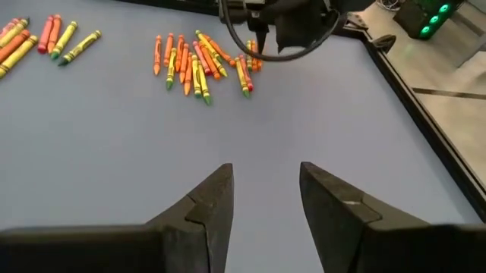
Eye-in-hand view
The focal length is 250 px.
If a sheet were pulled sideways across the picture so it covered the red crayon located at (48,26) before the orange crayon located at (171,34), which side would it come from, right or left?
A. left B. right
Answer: A
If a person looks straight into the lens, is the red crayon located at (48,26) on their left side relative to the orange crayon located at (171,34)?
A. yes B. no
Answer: B
